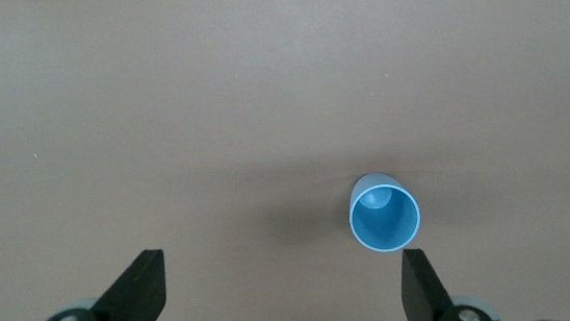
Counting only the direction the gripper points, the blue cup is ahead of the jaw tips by 36.8 cm.
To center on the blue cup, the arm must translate right.
